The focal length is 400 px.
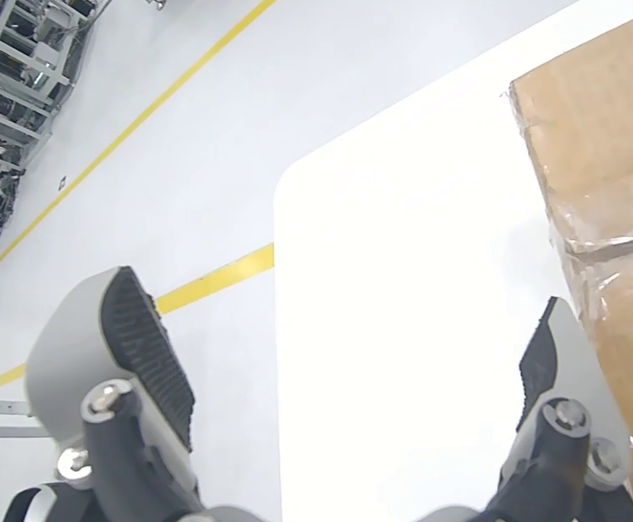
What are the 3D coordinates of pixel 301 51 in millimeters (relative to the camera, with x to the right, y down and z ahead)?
(-67, -922, 1783)

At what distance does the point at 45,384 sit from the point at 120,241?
8.300 ft

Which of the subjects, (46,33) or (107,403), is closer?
(107,403)

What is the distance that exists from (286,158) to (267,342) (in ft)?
2.41

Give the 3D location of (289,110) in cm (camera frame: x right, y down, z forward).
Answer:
(-11.2, -63.3, 171.0)

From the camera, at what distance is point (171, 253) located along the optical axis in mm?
1970

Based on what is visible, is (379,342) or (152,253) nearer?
(379,342)

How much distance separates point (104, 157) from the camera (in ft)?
9.69

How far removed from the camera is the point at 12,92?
409.4cm

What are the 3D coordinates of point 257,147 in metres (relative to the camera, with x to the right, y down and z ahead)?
(-0.253, -0.493, 1.778)

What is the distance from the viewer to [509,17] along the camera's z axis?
3.786 ft

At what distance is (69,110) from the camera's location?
400.0 centimetres

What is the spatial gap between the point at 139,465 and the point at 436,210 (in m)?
0.39

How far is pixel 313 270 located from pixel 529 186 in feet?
0.86

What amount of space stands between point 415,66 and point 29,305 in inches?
125.40

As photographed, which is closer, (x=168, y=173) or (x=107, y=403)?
(x=107, y=403)

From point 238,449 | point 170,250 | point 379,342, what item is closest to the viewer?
point 379,342

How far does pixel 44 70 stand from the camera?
4030mm

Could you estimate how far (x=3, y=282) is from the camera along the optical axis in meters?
3.71

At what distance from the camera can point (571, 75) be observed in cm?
19.7

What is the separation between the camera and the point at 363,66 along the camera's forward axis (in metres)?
1.50

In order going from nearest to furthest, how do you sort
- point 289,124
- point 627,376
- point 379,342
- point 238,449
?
1. point 627,376
2. point 379,342
3. point 238,449
4. point 289,124

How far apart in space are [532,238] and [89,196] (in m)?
3.16
